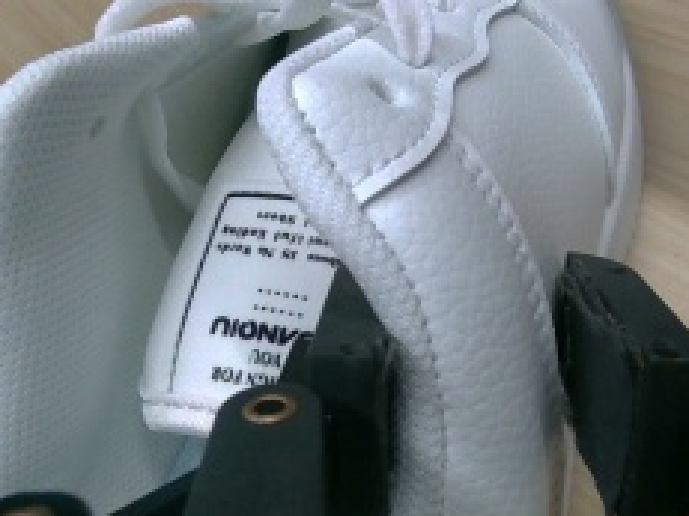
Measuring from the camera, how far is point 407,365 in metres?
0.08

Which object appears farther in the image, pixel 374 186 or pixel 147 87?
pixel 147 87

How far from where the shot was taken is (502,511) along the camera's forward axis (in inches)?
3.13

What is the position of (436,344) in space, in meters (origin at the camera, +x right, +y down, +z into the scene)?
(0.011, 0.011, 0.078)

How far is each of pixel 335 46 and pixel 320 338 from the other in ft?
0.15

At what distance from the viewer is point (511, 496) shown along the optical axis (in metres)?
0.08

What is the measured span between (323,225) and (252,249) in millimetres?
42

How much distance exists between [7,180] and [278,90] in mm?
39

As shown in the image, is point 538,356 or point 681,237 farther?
point 681,237

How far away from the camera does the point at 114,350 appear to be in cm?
12.7

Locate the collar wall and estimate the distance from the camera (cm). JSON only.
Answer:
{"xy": [448, 338], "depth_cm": 7.9}

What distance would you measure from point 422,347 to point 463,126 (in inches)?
1.30

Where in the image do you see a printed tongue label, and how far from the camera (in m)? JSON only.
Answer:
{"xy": [240, 308], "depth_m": 0.117}

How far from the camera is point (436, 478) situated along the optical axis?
0.08 meters

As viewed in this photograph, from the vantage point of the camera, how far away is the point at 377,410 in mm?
75

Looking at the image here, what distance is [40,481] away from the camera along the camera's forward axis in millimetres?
104

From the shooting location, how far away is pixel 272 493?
58 mm

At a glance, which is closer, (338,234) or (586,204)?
(338,234)

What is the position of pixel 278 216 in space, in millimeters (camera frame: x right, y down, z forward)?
(-11, -8, 121)
